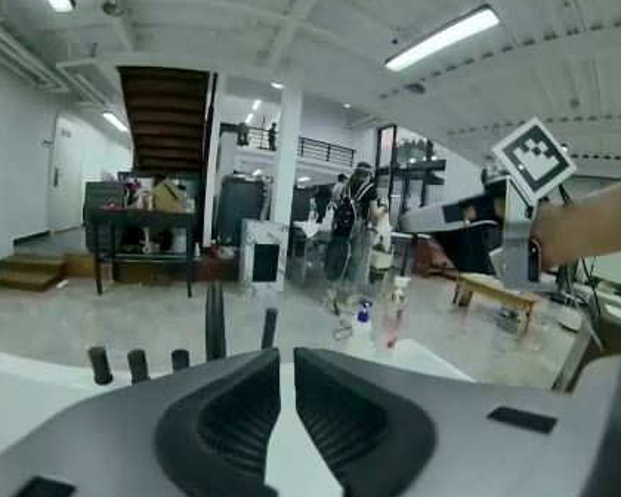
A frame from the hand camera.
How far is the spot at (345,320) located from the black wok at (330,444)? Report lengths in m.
This photo doesn't show any black wok.
